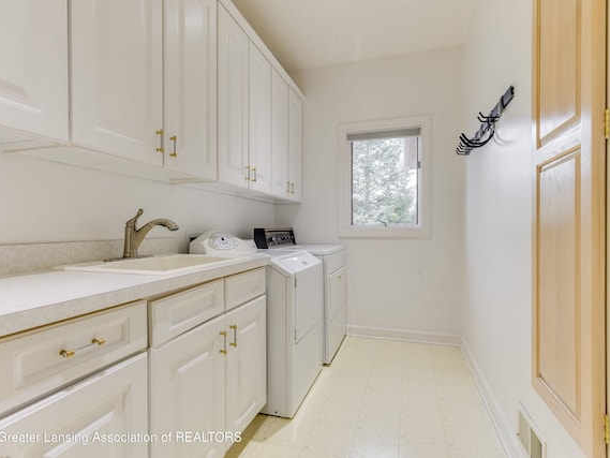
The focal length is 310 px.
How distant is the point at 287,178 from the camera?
279 cm

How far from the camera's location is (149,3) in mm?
1277

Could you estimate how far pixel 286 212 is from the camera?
3.26 metres

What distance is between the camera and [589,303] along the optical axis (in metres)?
0.73

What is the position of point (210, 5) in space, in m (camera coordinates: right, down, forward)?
(-0.50, -1.17, 1.64)

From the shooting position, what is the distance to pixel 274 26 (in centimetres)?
251

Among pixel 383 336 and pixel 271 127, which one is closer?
pixel 271 127

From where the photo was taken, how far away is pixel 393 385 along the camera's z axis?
2.11m

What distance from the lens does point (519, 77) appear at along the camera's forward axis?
136 centimetres

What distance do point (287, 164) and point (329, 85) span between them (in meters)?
1.03

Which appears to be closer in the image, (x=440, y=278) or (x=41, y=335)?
(x=41, y=335)

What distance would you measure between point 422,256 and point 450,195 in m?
0.61

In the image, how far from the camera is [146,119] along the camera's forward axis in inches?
50.5

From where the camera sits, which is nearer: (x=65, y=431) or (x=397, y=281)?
(x=65, y=431)

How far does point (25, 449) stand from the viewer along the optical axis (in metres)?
0.62

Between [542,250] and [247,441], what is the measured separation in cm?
155

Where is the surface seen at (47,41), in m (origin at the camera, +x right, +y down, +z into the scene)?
(-0.76, -0.55, 0.92)

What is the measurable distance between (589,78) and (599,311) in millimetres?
545

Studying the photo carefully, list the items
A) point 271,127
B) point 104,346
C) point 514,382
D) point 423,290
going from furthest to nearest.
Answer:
point 423,290 > point 271,127 > point 514,382 > point 104,346

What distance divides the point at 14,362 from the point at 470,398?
2.23 meters

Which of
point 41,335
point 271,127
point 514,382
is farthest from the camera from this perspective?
point 271,127

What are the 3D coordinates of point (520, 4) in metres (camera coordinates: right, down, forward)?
(0.95, -0.98, 1.36)

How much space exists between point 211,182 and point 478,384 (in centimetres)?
215
